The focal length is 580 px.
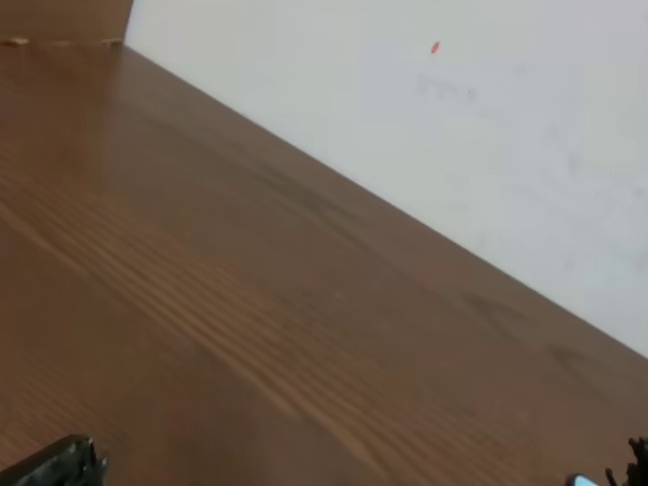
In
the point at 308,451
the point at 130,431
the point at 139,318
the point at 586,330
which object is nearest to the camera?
the point at 130,431

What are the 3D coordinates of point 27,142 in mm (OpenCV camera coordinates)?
(-228, -77, 462)

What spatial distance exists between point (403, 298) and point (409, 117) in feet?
0.728

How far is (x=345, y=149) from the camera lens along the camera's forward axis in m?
0.655

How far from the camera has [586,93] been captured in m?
0.538

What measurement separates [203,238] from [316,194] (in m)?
0.175

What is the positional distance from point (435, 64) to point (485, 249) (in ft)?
0.659

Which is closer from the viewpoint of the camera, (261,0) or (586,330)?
(586,330)

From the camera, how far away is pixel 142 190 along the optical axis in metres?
0.471

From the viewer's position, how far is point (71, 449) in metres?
0.092

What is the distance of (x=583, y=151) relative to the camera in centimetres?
55.3

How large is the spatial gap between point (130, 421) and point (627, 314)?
1.657 feet

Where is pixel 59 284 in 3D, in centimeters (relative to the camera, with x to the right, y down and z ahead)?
(-15.5, 2.5, 34.9)

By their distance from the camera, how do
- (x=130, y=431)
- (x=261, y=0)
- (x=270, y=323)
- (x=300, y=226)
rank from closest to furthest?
(x=130, y=431)
(x=270, y=323)
(x=300, y=226)
(x=261, y=0)

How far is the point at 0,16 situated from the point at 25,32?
0.105ft

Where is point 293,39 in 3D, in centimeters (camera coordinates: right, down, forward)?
(-3.2, -22.1, 64.2)

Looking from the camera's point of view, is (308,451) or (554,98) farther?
(554,98)

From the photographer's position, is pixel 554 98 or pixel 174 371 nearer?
pixel 174 371

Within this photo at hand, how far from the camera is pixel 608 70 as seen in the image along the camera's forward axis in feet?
1.724

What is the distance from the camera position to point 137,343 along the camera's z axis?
333 millimetres

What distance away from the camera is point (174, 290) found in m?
0.384

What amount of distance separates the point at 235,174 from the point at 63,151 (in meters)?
0.148

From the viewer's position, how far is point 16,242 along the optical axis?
14.40 inches
